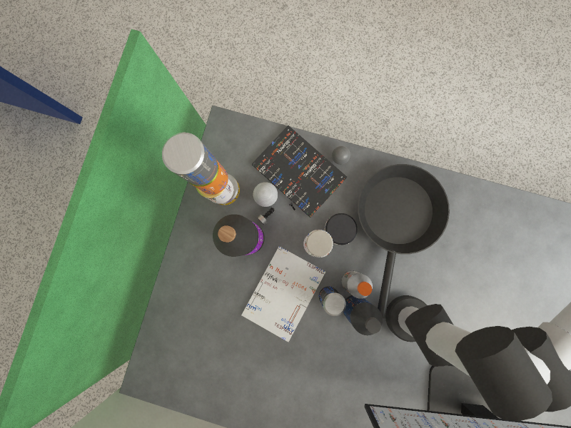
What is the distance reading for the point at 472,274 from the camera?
2.915ft

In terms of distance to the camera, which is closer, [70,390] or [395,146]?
[70,390]

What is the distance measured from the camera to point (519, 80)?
177.5 cm

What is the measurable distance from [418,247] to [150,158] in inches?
29.37

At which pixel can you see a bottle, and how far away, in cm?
[362,315], 72.0 cm

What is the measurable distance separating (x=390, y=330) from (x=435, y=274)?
19.4cm

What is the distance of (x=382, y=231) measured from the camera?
902 millimetres

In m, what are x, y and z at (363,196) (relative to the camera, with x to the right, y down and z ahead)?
(0.211, -0.047, 0.891)

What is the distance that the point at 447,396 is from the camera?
84.9 cm

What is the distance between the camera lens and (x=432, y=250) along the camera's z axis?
2.944ft

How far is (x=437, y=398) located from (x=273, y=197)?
670mm

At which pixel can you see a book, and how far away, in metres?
(299, 170), 0.914 metres

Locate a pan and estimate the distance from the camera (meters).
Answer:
(402,215), 0.905 meters

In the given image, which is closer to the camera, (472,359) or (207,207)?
(472,359)

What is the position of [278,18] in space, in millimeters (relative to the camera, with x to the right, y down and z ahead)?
(-38, -1092, 1842)

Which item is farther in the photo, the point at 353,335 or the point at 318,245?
the point at 353,335

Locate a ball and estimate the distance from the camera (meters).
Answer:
[265,194], 0.856 meters

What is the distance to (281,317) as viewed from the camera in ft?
2.88

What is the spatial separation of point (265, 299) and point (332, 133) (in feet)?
3.76

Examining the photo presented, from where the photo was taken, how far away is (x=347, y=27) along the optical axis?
182.7cm

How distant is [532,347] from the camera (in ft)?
1.68
